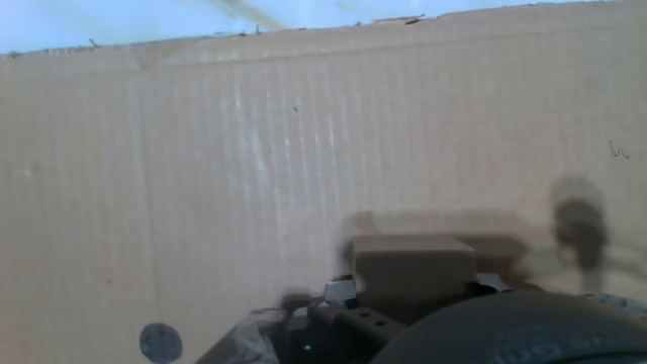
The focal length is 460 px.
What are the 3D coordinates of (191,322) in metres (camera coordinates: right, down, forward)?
(-0.072, 0.071, 0.239)

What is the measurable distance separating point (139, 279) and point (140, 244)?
18 millimetres

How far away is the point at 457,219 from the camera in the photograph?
0.241 metres

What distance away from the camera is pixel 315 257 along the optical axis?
0.240 metres

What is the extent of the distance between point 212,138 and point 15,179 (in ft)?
0.340

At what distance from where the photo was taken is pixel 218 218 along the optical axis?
0.786 feet

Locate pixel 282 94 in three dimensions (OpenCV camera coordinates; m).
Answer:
(-0.025, -0.048, 0.241)

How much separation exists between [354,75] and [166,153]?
4.20 inches

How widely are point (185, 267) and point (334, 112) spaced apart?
0.368 ft

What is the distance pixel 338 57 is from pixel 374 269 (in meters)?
0.122

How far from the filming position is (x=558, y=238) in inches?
9.52

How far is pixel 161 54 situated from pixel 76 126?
0.190ft

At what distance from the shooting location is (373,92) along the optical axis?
0.793 ft

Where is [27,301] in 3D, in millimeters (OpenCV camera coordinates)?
(-156, 60, 237)

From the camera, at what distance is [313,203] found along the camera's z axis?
9.46 inches

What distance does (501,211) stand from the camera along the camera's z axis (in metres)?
0.242

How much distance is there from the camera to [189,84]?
0.240 m

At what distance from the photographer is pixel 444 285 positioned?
172 mm
